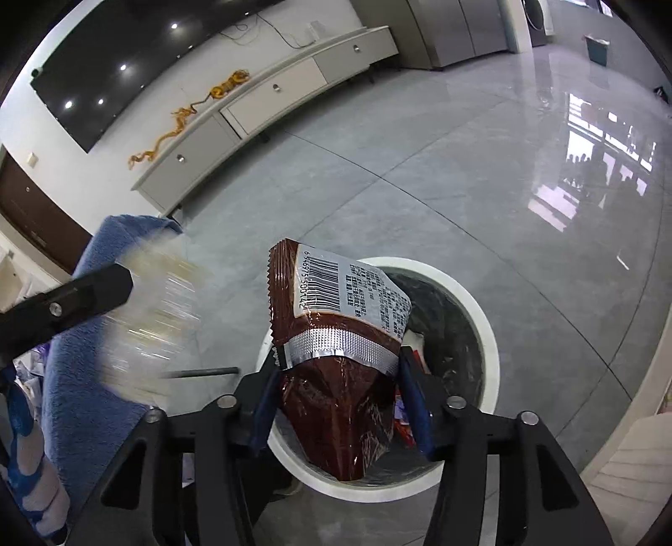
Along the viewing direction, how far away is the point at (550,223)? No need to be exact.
About 458 mm
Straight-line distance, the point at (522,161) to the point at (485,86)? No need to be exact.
About 714 mm
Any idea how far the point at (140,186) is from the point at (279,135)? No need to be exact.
About 861 mm
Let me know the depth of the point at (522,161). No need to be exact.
About 570 mm
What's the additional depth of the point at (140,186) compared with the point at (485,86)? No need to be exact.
About 162 mm
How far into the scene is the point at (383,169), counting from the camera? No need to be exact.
About 774 mm
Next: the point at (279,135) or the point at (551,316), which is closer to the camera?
The point at (551,316)
